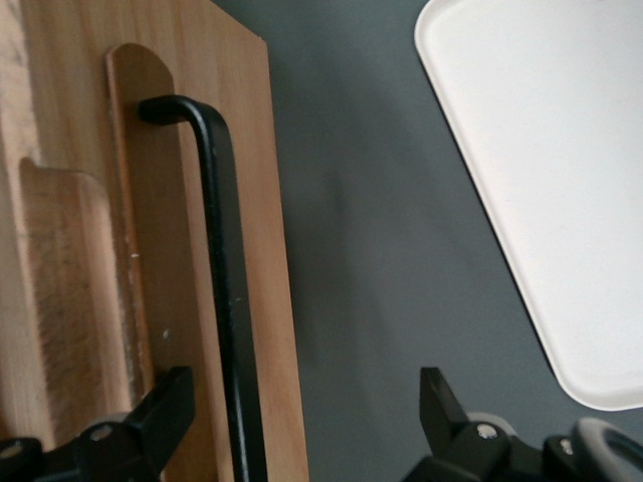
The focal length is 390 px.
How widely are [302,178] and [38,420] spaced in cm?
32.4

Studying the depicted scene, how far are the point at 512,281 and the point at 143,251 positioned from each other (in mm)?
316

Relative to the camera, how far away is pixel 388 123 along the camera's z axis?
37.5 cm

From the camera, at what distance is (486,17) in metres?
0.33

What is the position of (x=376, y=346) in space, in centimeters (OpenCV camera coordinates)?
(5.2, 11.0, 40.4)

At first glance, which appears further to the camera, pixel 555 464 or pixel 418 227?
pixel 418 227

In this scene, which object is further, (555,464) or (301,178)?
(301,178)

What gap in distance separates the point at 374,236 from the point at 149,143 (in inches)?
10.73

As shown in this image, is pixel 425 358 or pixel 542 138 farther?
pixel 425 358

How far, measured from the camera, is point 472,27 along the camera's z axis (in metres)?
0.34

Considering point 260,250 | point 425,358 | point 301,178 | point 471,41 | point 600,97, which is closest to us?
point 260,250

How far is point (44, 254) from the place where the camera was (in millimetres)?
115

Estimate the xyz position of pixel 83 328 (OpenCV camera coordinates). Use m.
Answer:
(-0.079, 0.028, 0.125)

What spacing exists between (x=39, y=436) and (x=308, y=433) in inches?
14.55

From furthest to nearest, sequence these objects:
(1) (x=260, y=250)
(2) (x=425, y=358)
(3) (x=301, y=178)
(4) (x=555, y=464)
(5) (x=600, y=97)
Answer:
(3) (x=301, y=178) > (2) (x=425, y=358) > (5) (x=600, y=97) > (1) (x=260, y=250) > (4) (x=555, y=464)

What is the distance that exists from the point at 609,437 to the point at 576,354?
0.932 ft

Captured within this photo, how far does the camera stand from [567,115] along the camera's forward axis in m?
0.32

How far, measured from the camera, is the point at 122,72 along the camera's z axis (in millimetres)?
140

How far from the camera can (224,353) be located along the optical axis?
13.6 centimetres

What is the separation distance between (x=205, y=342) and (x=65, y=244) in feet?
0.22

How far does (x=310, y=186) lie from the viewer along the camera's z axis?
413mm

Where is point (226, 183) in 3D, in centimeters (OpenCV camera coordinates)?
(-3.6, -2.1, 14.1)

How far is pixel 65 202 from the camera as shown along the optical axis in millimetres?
123
